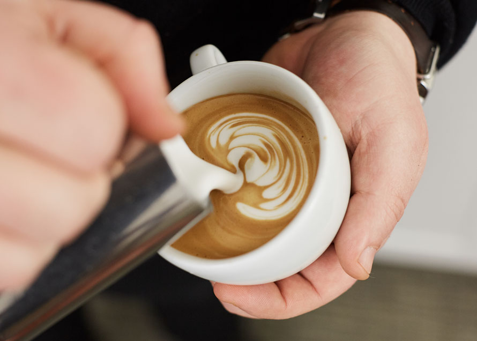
### How much jaw opening does the white cup require?
9.4 centimeters

